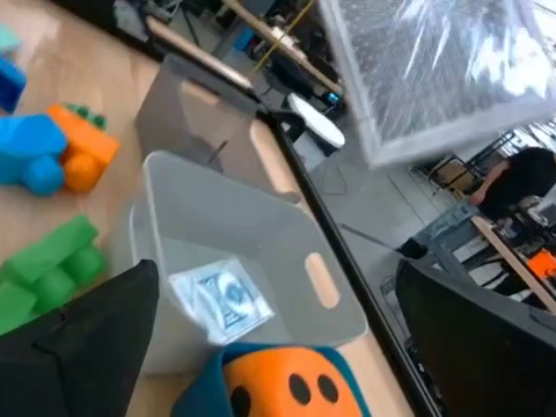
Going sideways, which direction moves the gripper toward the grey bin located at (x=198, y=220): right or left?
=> Left.
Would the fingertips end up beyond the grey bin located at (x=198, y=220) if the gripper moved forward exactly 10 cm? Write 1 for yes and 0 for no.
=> 0
